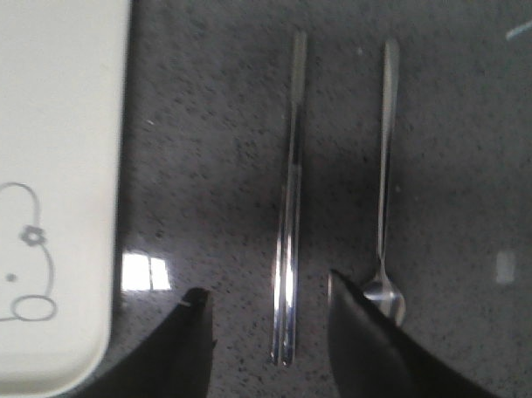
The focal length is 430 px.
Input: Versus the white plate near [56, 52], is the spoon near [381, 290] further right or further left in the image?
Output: right
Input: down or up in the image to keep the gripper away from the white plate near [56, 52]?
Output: down
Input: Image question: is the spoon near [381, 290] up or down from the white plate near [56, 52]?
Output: down
